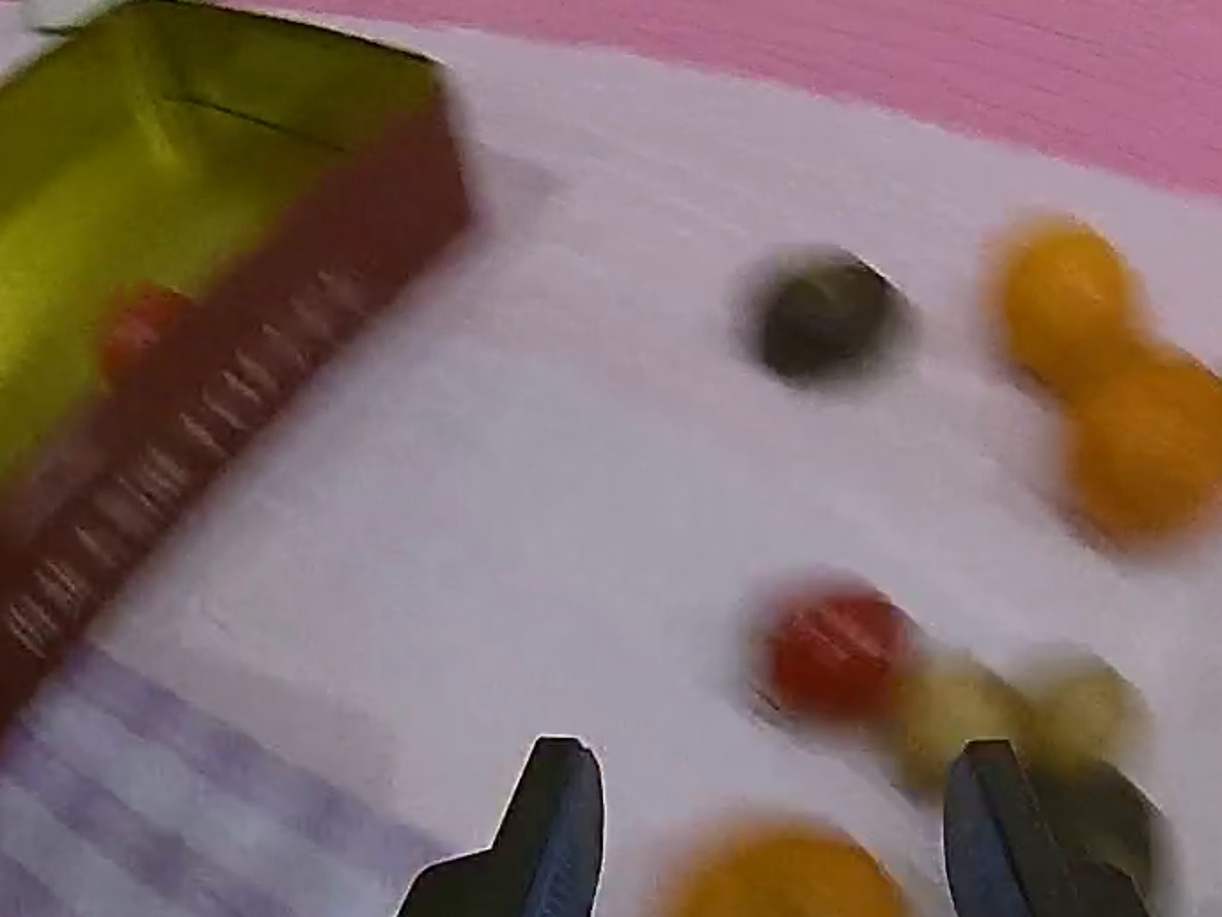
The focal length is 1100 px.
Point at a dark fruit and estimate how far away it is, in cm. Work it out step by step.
Position in the image: (823, 316)
Edges: (772, 376), (871, 267)
Apparent size = √((871 - 772)² + (376 - 267)²) = 147 px
Physical size ≈ 3.5 cm
Depth = focal length × physical size / apparent size = 1100 × 3.5 / 147 = 26.2 cm
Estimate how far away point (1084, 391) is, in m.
0.225
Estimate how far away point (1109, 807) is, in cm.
17.2
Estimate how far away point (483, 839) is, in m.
0.195
